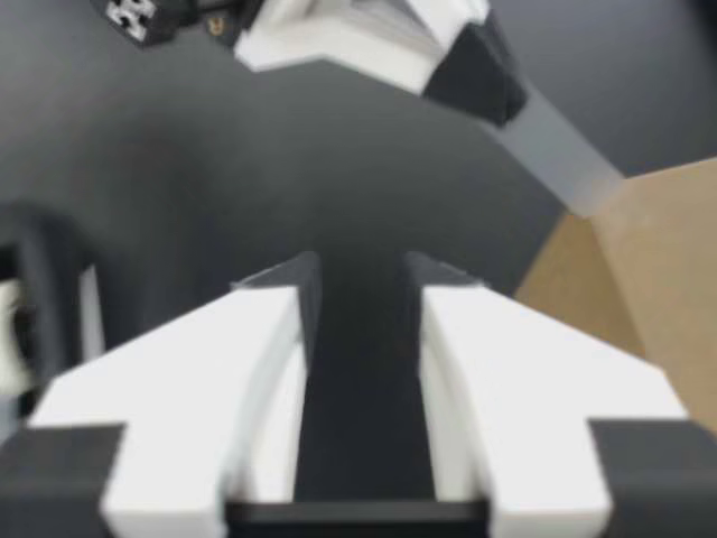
> How far away from the viewer does pixel (238, 204) sit? Report lengths in mm. Roughly is fine.
approximately 393 mm
> Depth to pixel (231, 89), please. Report lengths in mm. Roughly is fine.
approximately 420 mm
> Calculate the distance from pixel (608, 154) to pixel (392, 108). Report lengths in mm. Roughly is fine.
approximately 128 mm
